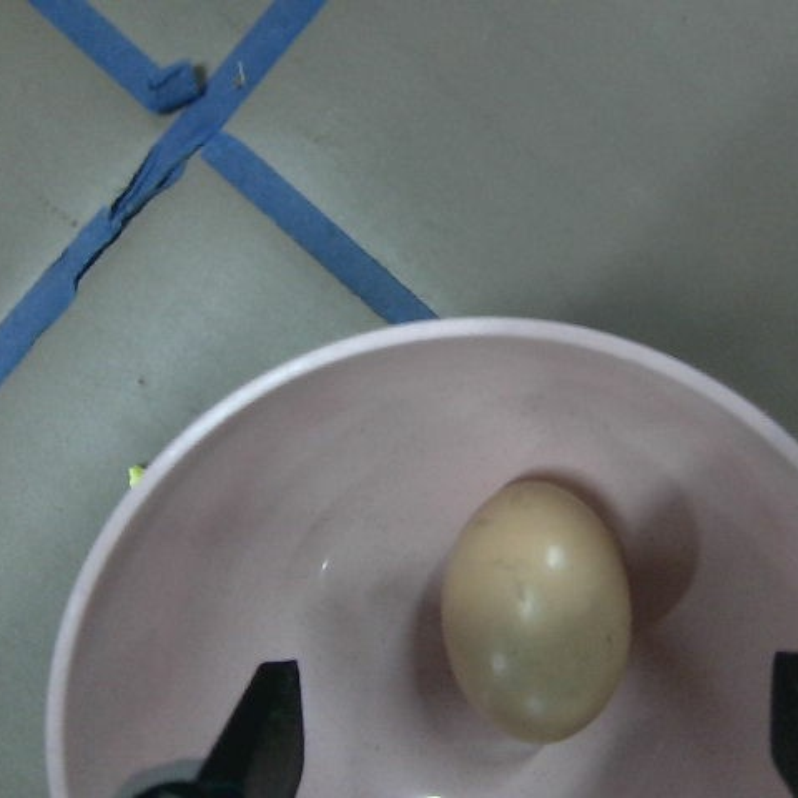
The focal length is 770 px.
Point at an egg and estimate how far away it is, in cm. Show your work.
Position in the image: (536, 586)
Endpoints: (536, 479), (536, 742)
Apparent size = 742 - 479 = 263 px
True size ≈ 5.6 cm
Distance from the camera = focal length × true size / apparent size = 770 × 5.6 / 263 = 16.4 cm
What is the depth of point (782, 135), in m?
0.192
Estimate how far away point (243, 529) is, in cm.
16.9
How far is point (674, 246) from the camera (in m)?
0.194
